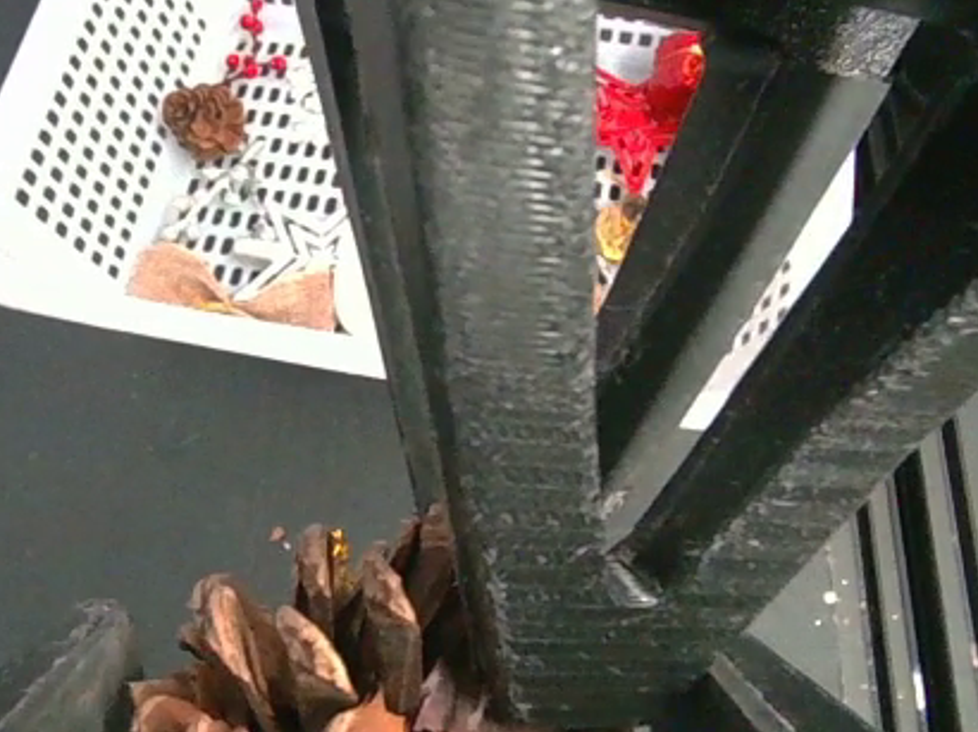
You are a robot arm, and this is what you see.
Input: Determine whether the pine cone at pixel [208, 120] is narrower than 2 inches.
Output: yes
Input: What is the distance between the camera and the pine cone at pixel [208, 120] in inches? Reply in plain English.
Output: 18.5 inches or so.
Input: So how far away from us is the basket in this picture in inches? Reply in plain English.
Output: I'd say 17.2 inches.
